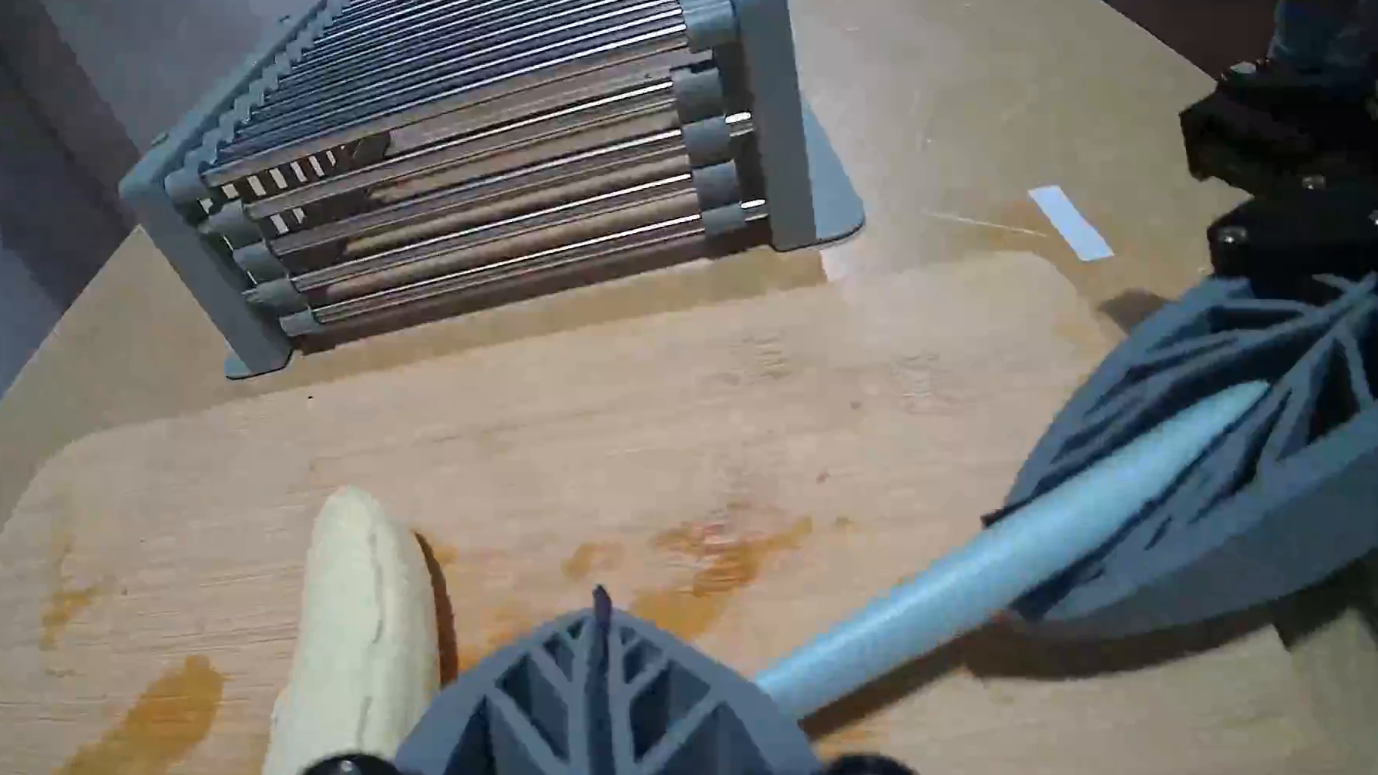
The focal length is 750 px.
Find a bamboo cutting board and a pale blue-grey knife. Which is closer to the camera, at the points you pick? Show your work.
Bamboo cutting board: at (725, 429), depth ≈ 18.8 cm
Pale blue-grey knife: at (938, 600), depth ≈ 10.9 cm
Compare the depths: 10.9 < 18.8
Answer: pale blue-grey knife
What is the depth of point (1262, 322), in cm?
10.6
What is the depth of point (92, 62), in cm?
156.6
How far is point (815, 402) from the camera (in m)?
0.187
